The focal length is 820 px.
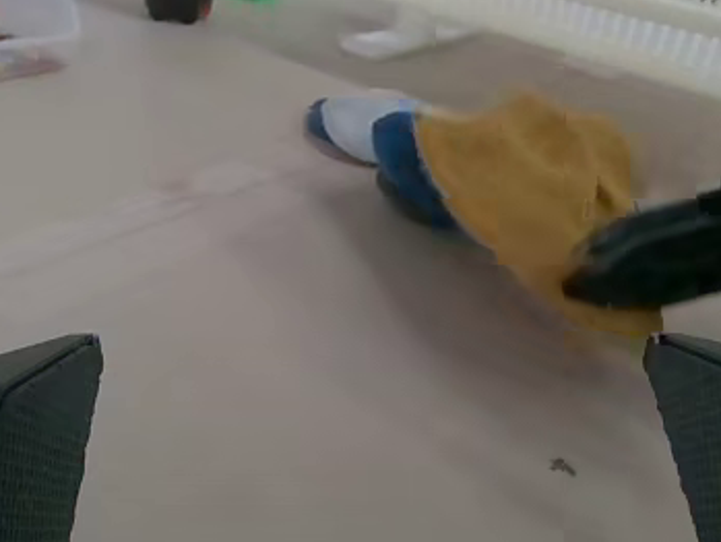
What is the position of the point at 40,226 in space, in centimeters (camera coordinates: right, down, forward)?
(-14.3, -2.0, 35.5)

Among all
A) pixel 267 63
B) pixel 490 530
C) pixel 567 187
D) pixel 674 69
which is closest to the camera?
pixel 490 530

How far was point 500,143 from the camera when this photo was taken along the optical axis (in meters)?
0.377

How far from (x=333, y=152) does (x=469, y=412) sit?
9.22 inches

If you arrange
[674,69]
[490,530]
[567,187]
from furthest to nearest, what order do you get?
[674,69], [567,187], [490,530]

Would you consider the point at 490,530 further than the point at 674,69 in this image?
No

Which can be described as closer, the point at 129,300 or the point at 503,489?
the point at 503,489

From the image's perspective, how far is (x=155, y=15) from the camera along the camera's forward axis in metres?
0.675

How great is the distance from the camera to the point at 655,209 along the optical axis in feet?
0.957

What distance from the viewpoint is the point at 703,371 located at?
0.094 metres

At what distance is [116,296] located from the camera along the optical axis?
1.035ft

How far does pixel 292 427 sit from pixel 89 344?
16.5 centimetres

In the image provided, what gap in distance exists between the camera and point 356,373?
0.956ft

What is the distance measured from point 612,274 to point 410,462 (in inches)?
3.74

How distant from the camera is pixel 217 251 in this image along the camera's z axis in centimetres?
35.7

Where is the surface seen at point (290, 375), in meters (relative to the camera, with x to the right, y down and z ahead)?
(-0.025, 0.037, 0.285)

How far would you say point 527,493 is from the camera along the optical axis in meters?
0.249

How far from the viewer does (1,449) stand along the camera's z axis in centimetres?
6.9

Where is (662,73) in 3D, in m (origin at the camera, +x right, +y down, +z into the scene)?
(0.179, -0.118, 0.504)

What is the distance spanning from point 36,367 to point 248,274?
0.262 m

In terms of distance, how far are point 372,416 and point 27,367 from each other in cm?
19.7

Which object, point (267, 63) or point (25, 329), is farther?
point (267, 63)

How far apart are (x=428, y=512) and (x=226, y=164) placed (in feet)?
0.843
